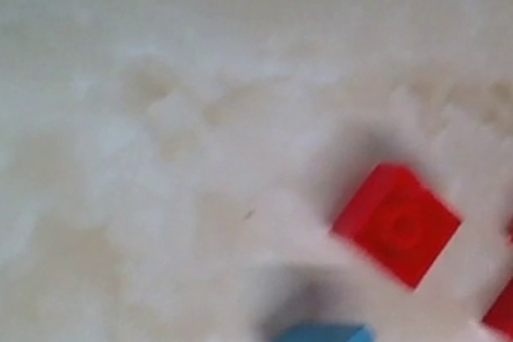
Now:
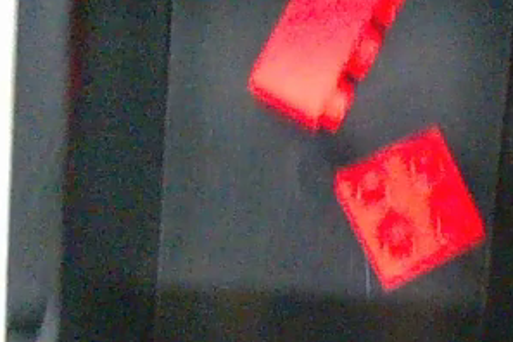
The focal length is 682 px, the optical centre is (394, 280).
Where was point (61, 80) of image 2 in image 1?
out of view
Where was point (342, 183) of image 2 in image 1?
out of view
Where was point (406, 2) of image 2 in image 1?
out of view
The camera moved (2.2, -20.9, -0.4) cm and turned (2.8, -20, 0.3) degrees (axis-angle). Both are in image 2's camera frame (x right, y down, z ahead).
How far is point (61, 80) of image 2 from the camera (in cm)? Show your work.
In image 1: out of view, so can't triangulate
Estimated depth ≈ 11.8 cm
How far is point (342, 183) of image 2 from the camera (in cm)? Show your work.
In image 1: out of view, so can't triangulate
Estimated depth ≈ 18.7 cm
